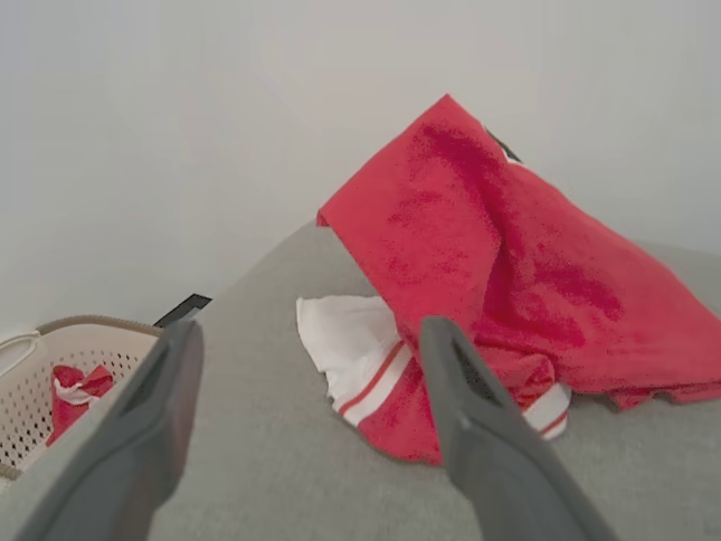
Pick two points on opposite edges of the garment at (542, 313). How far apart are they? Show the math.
Real size: about 19.1 cm
Opposite edges: (360, 170), (649, 397)
Apparent size = sqrt((649 - 360)^2 + (397 - 170)^2) = 367 px
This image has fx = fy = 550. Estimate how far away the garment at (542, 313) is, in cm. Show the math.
Distance from the camera = focal length * real size / apparent size = 550 * 19.1 / 367 = 28.6 cm
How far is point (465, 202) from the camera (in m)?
0.264
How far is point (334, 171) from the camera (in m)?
0.775
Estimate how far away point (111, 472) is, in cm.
7.0
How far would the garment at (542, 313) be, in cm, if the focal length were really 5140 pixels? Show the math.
Distance from the camera = focal length * real size / apparent size = 5140 * 19.1 / 367 = 267.5 cm
